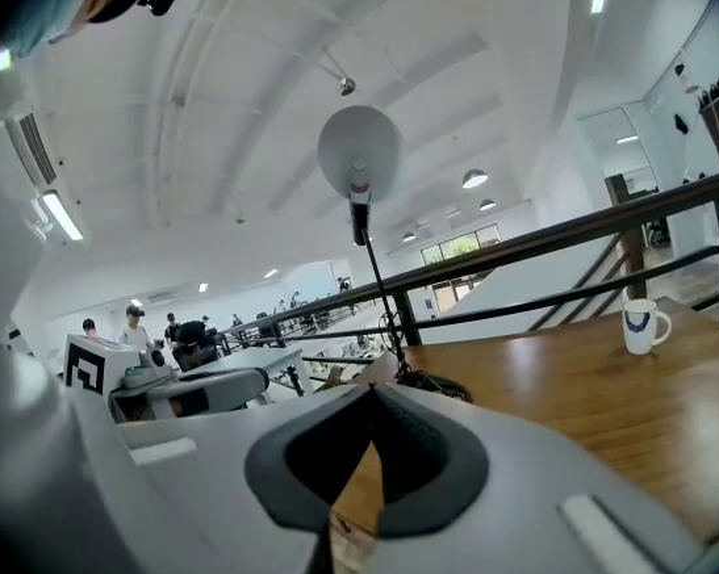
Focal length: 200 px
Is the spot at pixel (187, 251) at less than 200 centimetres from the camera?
no
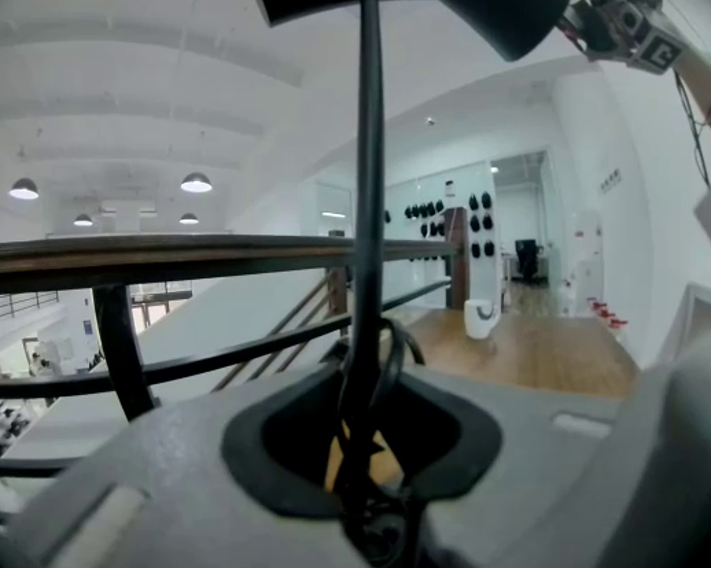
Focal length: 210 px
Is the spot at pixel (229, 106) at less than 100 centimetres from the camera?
no
